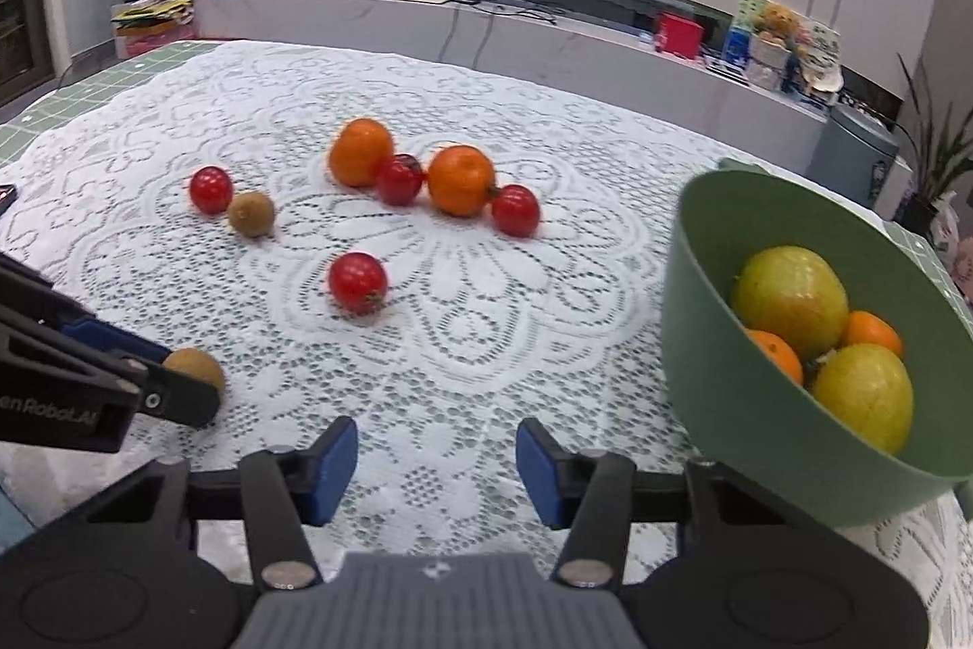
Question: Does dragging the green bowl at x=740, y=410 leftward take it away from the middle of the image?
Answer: no

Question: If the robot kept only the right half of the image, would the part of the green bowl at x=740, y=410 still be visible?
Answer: yes

